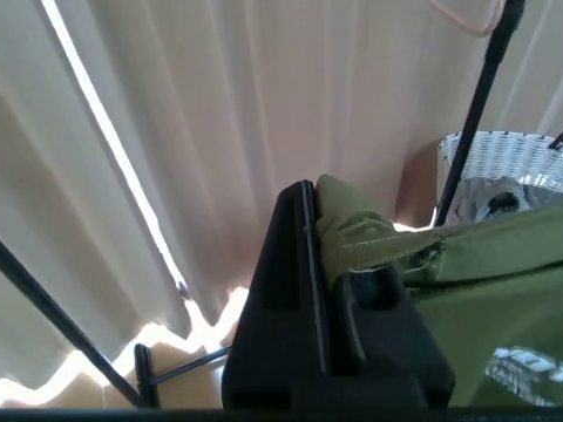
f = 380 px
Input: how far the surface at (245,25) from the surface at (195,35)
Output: Approx. 7.4 cm.
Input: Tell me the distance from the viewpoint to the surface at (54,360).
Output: Approx. 95.5 cm.
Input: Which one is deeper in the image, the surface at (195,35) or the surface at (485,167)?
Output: The surface at (485,167).
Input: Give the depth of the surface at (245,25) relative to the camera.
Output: Approx. 53.8 cm.
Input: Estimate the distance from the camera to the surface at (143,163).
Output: Approx. 60.9 cm.
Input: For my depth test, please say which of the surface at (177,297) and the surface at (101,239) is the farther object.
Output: The surface at (177,297).
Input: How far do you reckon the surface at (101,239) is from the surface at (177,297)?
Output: Approx. 24.6 cm.
